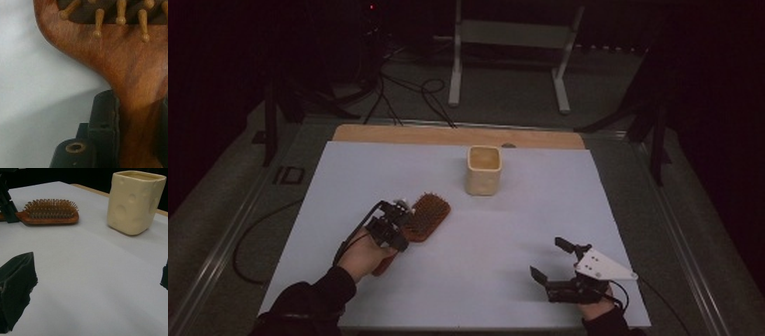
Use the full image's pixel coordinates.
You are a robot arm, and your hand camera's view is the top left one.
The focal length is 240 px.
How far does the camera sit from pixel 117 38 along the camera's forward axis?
85 mm

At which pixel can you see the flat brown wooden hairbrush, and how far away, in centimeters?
(141,41), 8.3 centimeters

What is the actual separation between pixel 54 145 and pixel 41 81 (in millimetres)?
30

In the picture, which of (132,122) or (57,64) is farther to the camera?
(57,64)

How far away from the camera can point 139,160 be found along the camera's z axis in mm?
81

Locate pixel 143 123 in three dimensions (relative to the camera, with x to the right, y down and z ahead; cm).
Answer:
(2.1, 1.4, 8.1)

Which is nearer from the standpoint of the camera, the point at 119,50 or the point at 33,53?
the point at 119,50

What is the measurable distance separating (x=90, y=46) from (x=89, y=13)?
0.01 metres

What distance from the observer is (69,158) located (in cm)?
6.3

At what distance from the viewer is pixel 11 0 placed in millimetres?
111

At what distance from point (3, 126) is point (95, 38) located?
5.9cm

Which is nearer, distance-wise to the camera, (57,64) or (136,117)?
(136,117)

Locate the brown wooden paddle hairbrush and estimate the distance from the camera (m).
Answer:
[141,64], 0.082 m

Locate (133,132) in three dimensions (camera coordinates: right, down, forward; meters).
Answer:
(0.017, 0.017, 0.082)

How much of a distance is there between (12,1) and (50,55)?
0.092 ft

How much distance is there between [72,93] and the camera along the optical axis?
4.30 inches

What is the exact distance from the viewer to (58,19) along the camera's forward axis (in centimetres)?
8.9

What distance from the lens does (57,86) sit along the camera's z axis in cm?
11.0

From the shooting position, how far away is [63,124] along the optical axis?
0.11 m
